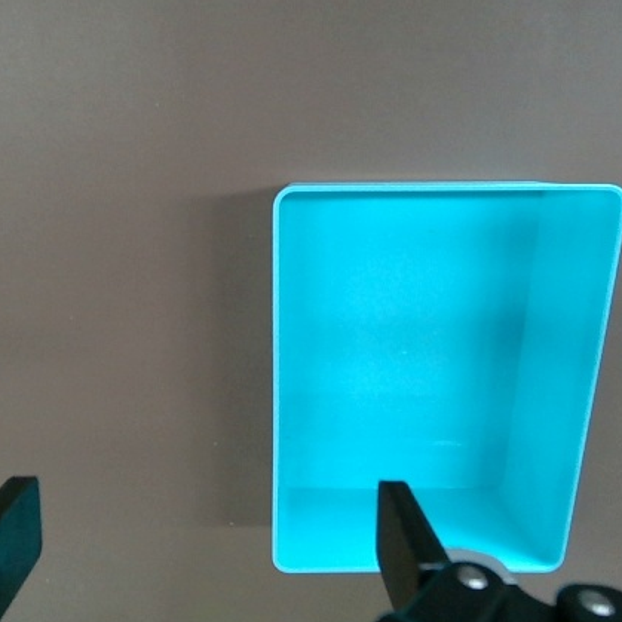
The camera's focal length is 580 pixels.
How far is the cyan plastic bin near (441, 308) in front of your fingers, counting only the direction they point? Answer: approximately 35.4 centimeters
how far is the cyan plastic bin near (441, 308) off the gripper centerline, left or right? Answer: right: 18.5 centimeters
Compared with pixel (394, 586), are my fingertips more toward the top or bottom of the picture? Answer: top
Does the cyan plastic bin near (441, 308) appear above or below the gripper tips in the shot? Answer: above
